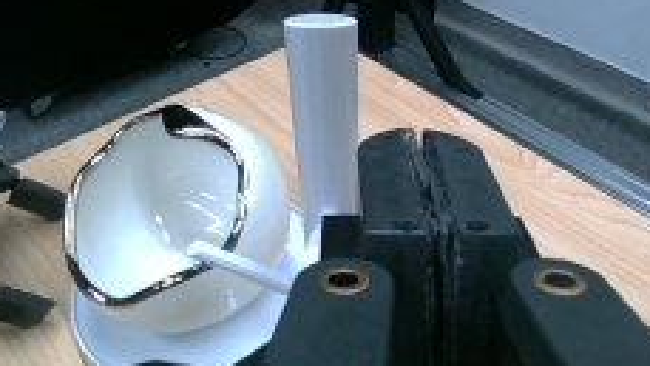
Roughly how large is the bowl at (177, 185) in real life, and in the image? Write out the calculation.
Physical span ≈ 12.2 cm
Edge pixels: (141, 324), (212, 111)
Span in the image = √((212 - 141)² + (324 - 111)²) = 225 px
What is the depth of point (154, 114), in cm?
38.3
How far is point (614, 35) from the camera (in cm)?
156.7
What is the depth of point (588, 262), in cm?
42.9
